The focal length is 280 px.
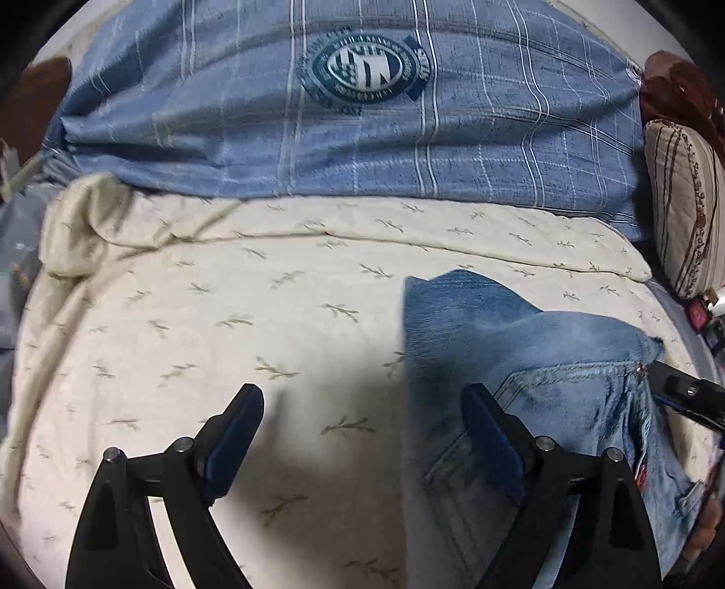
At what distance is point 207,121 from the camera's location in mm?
223

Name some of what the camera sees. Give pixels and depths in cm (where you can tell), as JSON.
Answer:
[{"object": "striped pillow", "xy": [680, 204]}, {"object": "cream leaf-print sheet", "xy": [227, 326], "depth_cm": 17.1}, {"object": "bulky blue plaid quilt", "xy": [363, 113], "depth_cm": 25.8}]

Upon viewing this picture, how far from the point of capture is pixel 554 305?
0.199 metres

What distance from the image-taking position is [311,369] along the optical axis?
0.153 m

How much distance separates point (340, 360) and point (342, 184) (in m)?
0.204

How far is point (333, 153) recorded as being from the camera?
0.270 meters

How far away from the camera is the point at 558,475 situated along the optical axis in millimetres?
51

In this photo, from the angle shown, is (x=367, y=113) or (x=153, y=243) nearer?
(x=153, y=243)

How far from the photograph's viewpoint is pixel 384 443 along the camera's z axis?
4.99 inches

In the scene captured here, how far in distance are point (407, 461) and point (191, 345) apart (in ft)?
0.488

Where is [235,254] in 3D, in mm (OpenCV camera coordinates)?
(-110, -50, 224)

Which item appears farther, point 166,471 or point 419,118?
point 419,118

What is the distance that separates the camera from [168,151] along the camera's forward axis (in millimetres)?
234

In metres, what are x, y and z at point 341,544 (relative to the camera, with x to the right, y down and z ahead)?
(-0.009, 0.106, 0.093)

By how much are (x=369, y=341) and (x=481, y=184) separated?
0.806ft

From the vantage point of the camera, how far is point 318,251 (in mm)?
224

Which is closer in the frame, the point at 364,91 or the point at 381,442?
the point at 381,442

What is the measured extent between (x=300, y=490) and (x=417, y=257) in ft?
0.617
